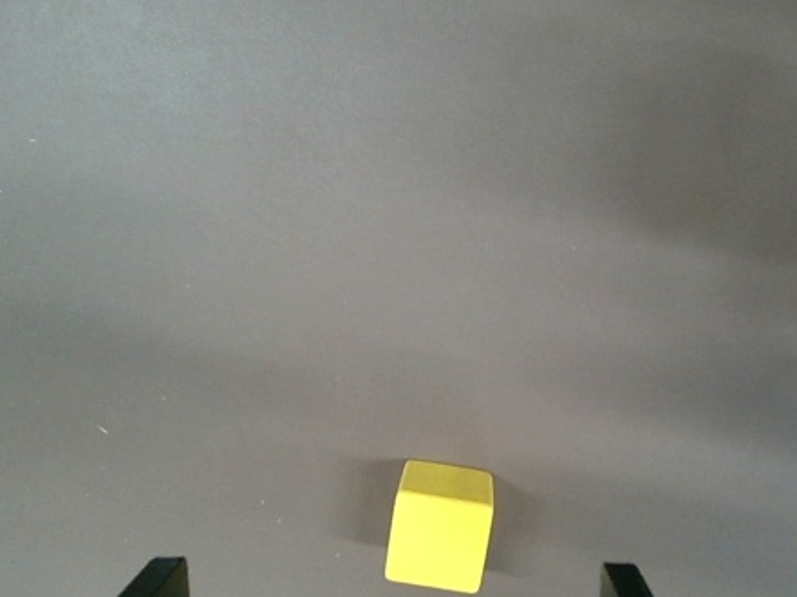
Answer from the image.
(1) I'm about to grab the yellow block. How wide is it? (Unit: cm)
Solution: 5.0 centimetres
